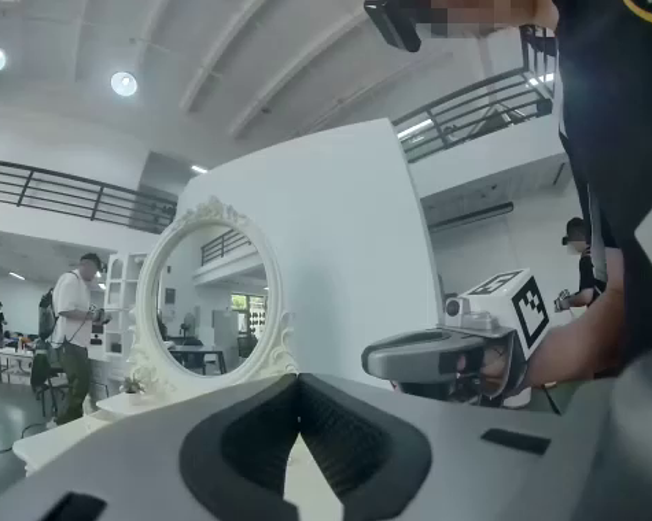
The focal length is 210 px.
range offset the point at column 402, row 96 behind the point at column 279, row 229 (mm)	2759
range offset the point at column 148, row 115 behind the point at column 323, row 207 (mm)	1954
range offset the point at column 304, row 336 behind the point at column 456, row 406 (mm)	886
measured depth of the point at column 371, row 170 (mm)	944
